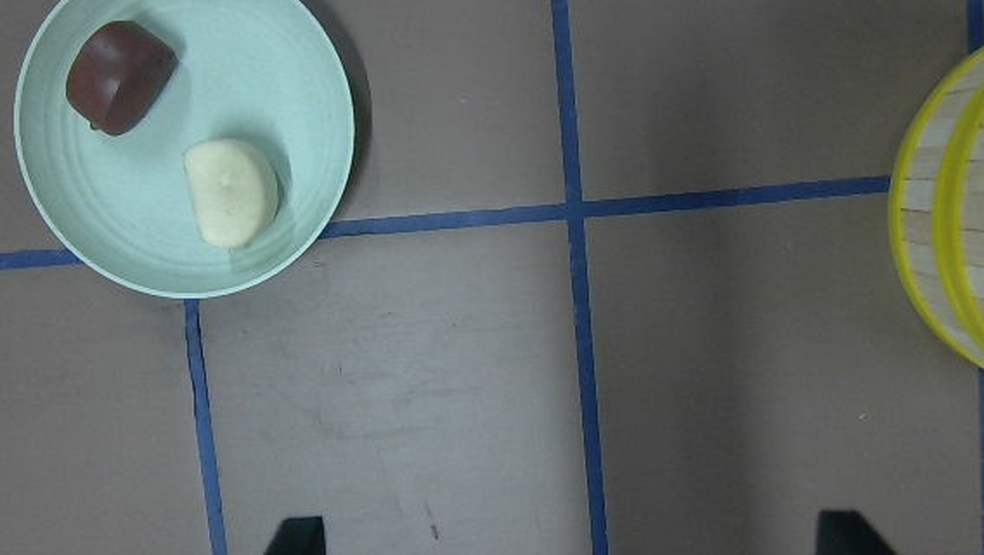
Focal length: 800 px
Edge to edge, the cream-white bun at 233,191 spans 4.7cm.
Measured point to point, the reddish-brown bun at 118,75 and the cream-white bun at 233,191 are 9.0cm apart.
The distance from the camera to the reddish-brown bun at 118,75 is 44.7cm.
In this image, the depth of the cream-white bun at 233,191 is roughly 45.0cm.
